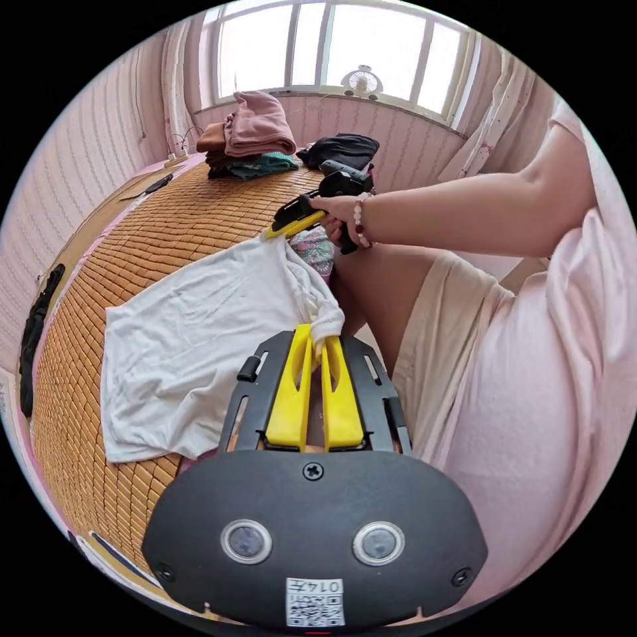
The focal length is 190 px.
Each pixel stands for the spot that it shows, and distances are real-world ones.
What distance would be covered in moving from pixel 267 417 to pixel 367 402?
0.040 metres

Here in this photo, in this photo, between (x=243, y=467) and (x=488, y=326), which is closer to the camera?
(x=243, y=467)

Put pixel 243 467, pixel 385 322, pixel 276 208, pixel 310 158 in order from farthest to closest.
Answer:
pixel 310 158, pixel 276 208, pixel 385 322, pixel 243 467

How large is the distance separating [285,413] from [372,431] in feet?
0.112

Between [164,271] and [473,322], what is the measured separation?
0.536 m

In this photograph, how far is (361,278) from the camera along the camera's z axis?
0.300m

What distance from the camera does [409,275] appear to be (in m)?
0.225

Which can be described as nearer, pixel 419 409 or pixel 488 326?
pixel 488 326

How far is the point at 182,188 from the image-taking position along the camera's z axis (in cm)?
50.4

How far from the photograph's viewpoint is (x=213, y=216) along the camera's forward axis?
398 mm

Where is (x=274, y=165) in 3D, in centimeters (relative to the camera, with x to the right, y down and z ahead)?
(-16.5, -56.7, 50.9)

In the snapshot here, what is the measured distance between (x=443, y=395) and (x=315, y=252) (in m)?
0.337

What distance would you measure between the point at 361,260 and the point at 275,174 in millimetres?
546

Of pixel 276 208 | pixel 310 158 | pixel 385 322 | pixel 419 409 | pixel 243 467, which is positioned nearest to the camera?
pixel 243 467

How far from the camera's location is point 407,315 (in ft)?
0.736

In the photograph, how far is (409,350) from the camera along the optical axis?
0.700 feet

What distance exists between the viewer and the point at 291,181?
0.504 meters

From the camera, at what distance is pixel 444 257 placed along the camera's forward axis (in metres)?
0.208

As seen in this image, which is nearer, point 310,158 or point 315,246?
point 315,246

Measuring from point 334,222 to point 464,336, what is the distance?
23.7cm

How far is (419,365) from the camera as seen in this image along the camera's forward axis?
0.645 feet

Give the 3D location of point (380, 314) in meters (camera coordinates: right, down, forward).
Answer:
(0.089, -0.017, 0.270)

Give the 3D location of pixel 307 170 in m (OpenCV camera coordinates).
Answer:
(-0.050, -0.583, 0.561)
